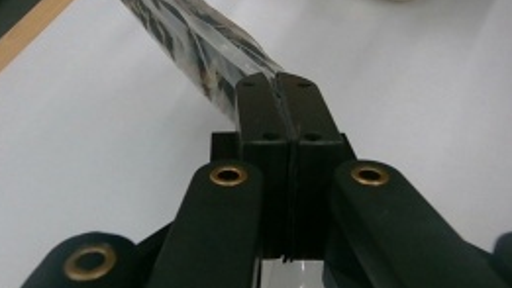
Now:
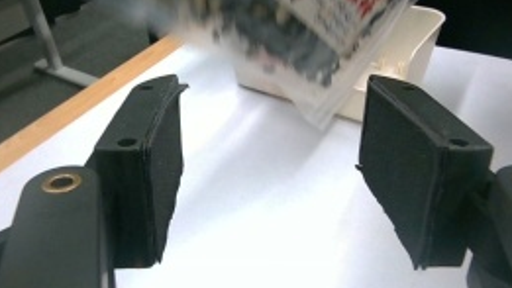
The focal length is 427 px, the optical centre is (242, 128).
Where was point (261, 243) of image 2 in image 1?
hidden
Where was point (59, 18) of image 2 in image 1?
out of view
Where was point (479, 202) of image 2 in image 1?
on the gripper
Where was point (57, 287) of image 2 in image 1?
on the gripper
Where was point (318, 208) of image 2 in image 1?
hidden
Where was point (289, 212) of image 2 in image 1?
hidden
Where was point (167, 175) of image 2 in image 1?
on the gripper
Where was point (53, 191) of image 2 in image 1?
on the gripper
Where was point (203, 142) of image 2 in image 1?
hidden
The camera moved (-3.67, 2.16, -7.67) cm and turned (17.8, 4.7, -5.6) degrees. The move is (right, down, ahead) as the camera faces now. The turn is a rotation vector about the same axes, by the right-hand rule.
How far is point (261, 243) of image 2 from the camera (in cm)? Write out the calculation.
Same point in image 1: hidden, so can't triangulate
Depth ~ 36.7 cm
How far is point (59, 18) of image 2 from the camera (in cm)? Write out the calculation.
Same point in image 1: out of view, so can't triangulate
Depth ~ 238.6 cm
